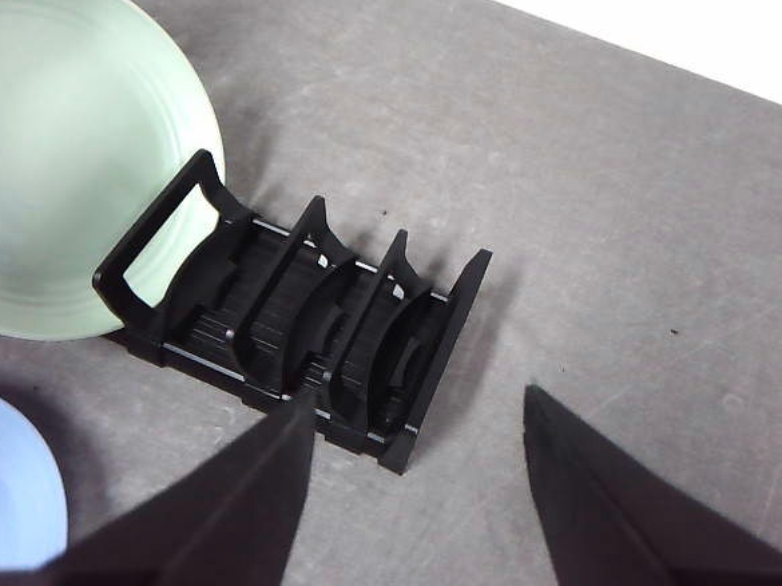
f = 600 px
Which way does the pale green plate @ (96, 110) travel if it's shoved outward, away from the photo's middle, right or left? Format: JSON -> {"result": "left"}
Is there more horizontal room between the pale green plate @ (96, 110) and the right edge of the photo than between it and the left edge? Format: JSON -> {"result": "yes"}
